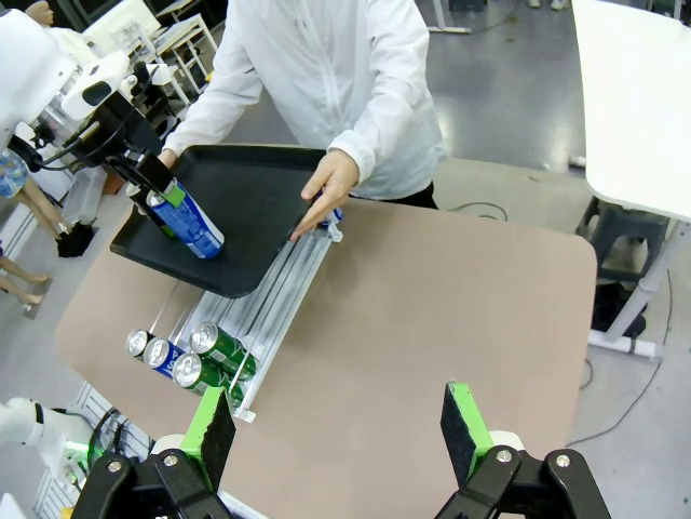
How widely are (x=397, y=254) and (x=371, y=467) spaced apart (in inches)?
14.10

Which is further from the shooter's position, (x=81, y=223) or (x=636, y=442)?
(x=81, y=223)

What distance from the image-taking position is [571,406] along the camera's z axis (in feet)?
1.525

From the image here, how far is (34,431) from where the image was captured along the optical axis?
2.111ft

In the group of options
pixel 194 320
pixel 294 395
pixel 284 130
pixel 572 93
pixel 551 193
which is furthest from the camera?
pixel 284 130

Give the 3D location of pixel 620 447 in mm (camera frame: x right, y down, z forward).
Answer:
(1015, 664, 1086)

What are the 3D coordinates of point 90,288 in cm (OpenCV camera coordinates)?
(-70.3, 5.7, 91.6)

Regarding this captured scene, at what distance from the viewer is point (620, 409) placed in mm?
1161

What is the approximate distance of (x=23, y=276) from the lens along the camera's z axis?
246.9cm

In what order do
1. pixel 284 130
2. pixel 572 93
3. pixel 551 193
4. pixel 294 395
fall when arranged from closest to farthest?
pixel 294 395 → pixel 551 193 → pixel 572 93 → pixel 284 130

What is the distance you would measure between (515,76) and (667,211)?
217.1 cm

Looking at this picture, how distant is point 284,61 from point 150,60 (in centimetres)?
272.0

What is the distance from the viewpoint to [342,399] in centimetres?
57.2

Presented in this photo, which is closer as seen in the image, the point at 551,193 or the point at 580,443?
the point at 580,443

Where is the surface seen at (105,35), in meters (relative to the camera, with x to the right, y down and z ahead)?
(-1.869, -1.800, 2.240)

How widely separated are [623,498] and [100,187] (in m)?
3.923

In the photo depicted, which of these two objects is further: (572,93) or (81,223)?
(81,223)

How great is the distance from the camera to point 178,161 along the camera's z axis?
762 mm

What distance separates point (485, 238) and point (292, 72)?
0.474m

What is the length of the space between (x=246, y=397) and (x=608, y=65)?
123.4 cm

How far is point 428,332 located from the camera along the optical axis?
0.593 metres

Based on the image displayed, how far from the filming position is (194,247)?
55.0cm

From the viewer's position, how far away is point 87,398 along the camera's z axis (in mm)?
892
